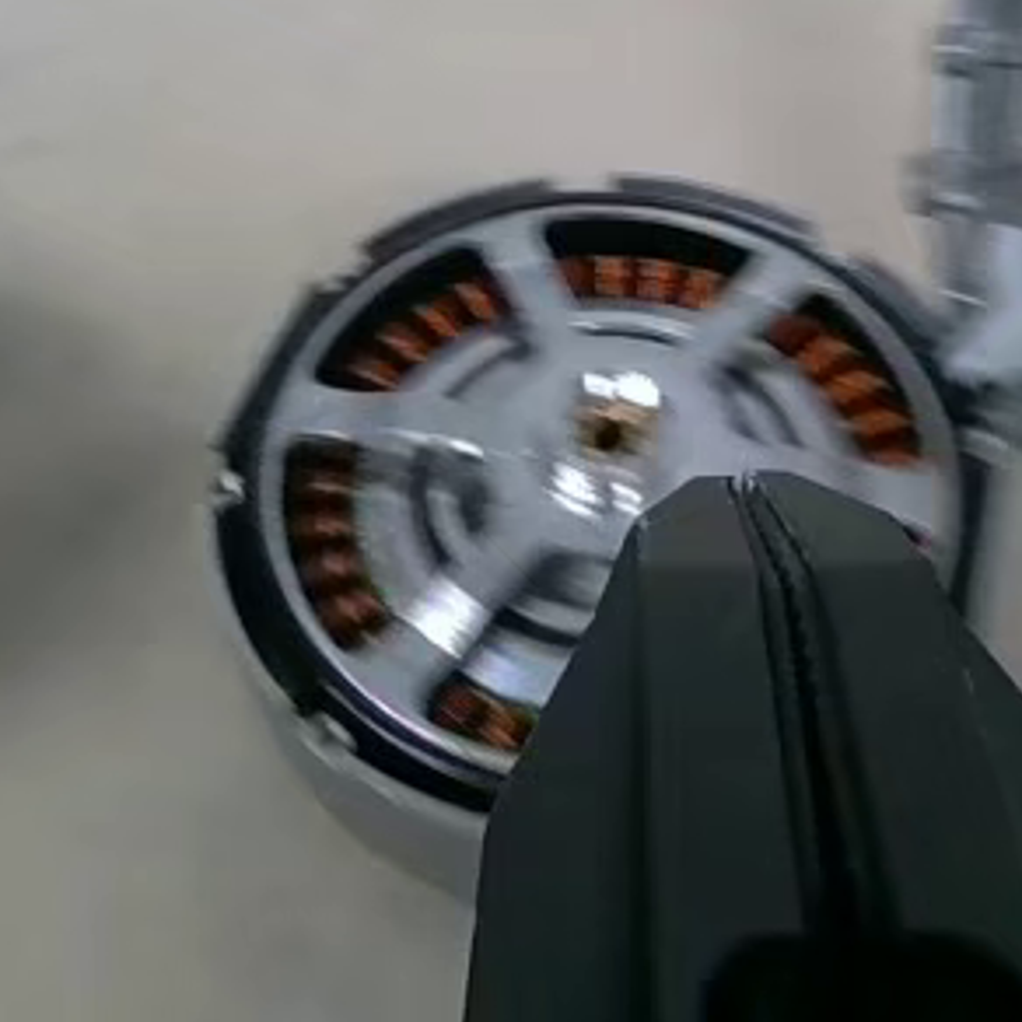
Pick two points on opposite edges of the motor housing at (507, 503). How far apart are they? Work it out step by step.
True size: about 8.1 cm
Opposite edges: (257, 655), (883, 276)
Size in pixels = sqrt((883 - 257)^2 + (655 - 276)^2) = 732 px
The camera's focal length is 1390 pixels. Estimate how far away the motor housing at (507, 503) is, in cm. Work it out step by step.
Distance = focal length * true size / size in pixels = 1390 * 8.1 / 732 = 15.4 cm
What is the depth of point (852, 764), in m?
0.065
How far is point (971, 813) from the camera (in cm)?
6.2
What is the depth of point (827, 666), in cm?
7.1
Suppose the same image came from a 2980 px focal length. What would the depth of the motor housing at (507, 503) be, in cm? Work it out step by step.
Distance = focal length * true size / size in pixels = 2980 * 8.1 / 732 = 33.0 cm
